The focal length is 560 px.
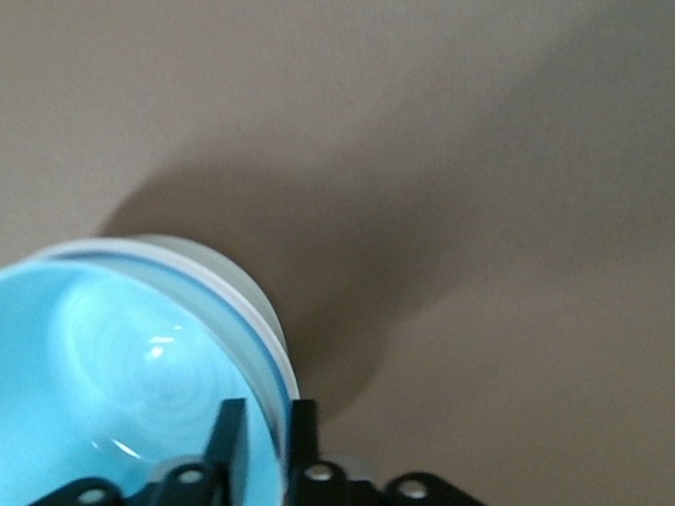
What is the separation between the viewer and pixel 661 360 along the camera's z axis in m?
0.207

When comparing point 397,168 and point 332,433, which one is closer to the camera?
point 397,168

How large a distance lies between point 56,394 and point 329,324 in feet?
0.339

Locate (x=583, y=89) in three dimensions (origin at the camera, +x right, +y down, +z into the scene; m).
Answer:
(0.080, -0.053, 0.182)

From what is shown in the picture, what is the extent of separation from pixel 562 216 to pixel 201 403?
0.146 m

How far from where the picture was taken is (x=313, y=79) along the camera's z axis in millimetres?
186

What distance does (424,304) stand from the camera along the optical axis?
0.207m

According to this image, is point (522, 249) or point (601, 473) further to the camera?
point (601, 473)

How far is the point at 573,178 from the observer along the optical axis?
7.49 inches

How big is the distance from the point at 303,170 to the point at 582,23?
101mm

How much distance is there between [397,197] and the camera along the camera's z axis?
19.6 cm

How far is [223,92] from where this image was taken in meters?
0.188

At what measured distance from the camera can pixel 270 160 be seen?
0.195 m

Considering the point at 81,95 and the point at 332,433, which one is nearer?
the point at 81,95

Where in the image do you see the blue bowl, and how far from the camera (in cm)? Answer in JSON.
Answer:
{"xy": [86, 370], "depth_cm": 20.4}

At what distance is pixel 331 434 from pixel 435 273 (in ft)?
0.255

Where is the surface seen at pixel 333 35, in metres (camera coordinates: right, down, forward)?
(-0.001, -0.072, 0.181)

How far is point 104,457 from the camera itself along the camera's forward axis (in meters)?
0.206
